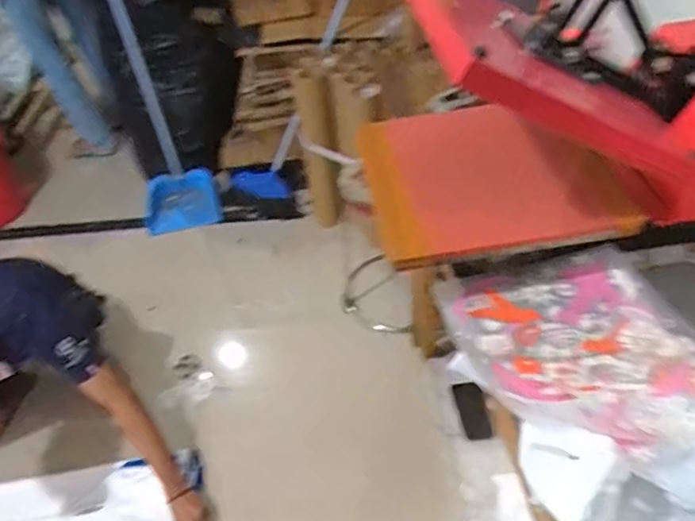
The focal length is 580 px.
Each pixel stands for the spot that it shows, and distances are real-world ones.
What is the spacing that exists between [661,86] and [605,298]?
1.212 ft

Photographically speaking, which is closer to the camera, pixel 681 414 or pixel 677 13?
pixel 681 414

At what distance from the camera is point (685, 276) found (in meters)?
0.958

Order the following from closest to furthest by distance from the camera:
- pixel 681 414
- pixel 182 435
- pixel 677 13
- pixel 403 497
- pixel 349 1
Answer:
pixel 681 414 < pixel 677 13 < pixel 403 497 < pixel 182 435 < pixel 349 1

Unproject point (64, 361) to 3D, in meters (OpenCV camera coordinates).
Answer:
(-0.696, 0.249, 1.435)

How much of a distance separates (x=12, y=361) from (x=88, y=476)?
1.259ft

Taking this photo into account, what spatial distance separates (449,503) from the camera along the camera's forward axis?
1487 mm

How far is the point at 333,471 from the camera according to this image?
5.294ft

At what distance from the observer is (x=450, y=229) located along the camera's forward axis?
3.480ft

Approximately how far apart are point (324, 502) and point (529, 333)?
0.940m

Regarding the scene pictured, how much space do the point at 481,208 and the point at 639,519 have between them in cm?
58.8

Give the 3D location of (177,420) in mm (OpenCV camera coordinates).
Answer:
(-522, 491, 1789)

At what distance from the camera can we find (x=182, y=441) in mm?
1792

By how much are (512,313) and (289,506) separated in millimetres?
959

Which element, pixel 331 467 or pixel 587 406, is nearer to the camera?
pixel 587 406

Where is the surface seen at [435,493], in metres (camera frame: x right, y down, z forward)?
(0.227, 0.602, 1.508)

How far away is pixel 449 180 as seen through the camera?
106.1cm

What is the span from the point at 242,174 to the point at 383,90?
85.4 centimetres

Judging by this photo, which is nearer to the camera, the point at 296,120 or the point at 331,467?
the point at 331,467

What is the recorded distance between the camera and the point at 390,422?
65.21 inches

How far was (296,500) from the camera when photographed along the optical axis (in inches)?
61.65

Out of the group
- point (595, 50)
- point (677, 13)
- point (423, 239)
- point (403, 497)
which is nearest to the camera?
point (595, 50)

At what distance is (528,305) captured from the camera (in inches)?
35.95
